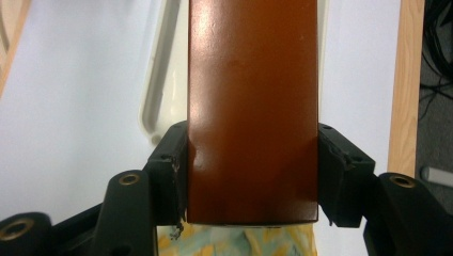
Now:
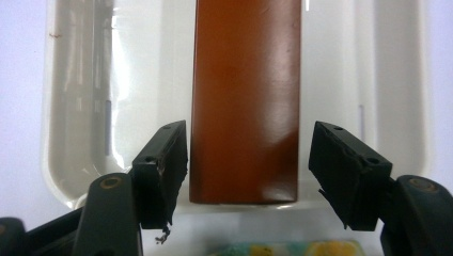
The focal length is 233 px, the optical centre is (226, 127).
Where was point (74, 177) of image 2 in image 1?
[146, 124]
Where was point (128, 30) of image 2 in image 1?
[177, 57]
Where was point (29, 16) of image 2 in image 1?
[126, 41]
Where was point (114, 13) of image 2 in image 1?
[171, 47]
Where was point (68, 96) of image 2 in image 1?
[149, 85]
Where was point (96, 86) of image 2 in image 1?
[157, 83]
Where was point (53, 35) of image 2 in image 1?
[152, 57]
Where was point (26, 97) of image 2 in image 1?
[117, 82]
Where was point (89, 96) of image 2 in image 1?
[153, 87]
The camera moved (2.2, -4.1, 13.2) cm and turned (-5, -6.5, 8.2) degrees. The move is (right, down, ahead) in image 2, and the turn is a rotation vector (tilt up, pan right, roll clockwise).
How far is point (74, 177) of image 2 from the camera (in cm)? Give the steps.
Match in image 1: (146, 124)
Lens distortion: small
Corrected for the turn = (146, 124) rotated by (5, 6.5, -8.2) degrees = (173, 113)
Shift in x = 173 - 74 = 99 px
Pixels from centre = 173 - 226 = -53 px
Depth = (focal length · move right - pixels from centre · move ahead) / shift = (233 · 2.2 - (-53) · 13.2) / 99 = (512.6 - (-699.6)) / 99 = 1212.2 / 99 = 12.2 cm
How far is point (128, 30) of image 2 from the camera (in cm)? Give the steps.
Match in image 1: (177, 57)
Lens distortion: small
Corrected for the turn = (177, 57) rotated by (5, 6.5, -8.2) degrees = (192, 42)
Shift in x = 192 - 128 = 64 px
Pixels from centre = 192 - 226 = -34 px
Depth = (focal length · move right - pixels from centre · move ahead) / shift = (233 · 2.2 - (-34) · 13.2) / 64 = (512.6 - (-448.8)) / 64 = 961.4 / 64 = 15.0 cm
